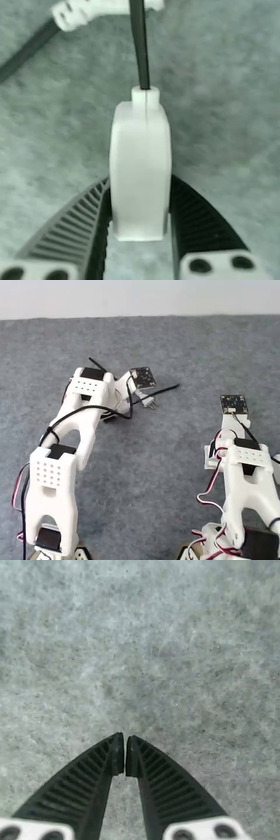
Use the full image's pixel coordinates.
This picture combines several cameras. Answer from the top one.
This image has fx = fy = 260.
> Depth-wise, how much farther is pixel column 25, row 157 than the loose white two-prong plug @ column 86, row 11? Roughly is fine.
Compared with the loose white two-prong plug @ column 86, row 11, pixel column 25, row 157 is farther from the lens by 28mm.
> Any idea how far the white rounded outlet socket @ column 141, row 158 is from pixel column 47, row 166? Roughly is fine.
The estimated distance from pixel column 47, row 166 to the white rounded outlet socket @ column 141, row 158 is 50mm.
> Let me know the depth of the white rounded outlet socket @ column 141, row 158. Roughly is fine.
The distance between the lens and the white rounded outlet socket @ column 141, row 158 is 92mm.
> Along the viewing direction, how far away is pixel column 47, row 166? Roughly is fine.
Pixel column 47, row 166 sits 120mm from the camera.
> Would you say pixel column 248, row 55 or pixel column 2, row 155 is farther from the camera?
Measured from the camera, the farther of pixel column 248, row 55 and pixel column 2, row 155 is pixel column 2, row 155.
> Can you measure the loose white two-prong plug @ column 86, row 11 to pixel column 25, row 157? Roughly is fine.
From the loose white two-prong plug @ column 86, row 11 to pixel column 25, row 157 it is 68mm.
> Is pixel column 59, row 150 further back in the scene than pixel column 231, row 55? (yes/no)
yes
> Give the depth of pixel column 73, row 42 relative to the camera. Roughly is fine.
Relative to the camera, pixel column 73, row 42 sits at a depth of 102mm.
